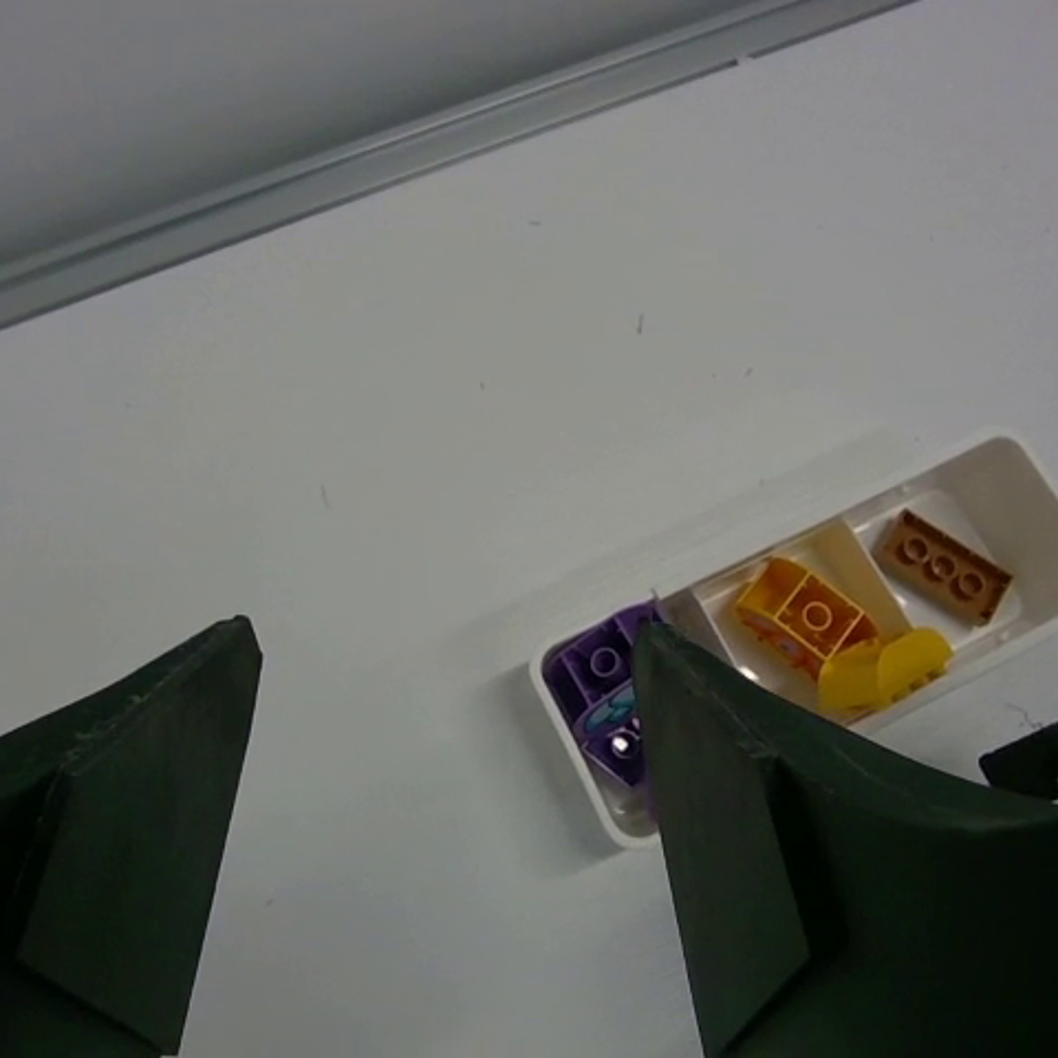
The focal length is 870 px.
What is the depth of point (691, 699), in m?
0.111
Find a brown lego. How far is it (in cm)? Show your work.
Position in the image: (924, 556)
Opposite edges: (925, 597), (960, 543)
Span in pixels = sqrt((960 - 925)^2 + (597 - 543)^2) = 64 px
True span: about 3.5 cm
Depth = focal length * true span / span in pixels = 870 * 3.5 / 64 = 47.6 cm
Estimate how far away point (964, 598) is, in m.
0.437
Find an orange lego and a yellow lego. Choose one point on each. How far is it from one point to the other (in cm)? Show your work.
Orange lego: at (792, 611), depth: about 41.7 cm
Yellow lego: at (876, 673), depth: about 36.3 cm
Offset in the image plane: about 2.6 cm
Depth offset = 41.7 - 36.3 = 5.4 cm
Distance = sqrt(offset in the image plane^2 + depth offset^2) = sqrt(2.6^2 + 5.4^2) = 6.0 cm
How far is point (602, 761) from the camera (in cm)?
39.1
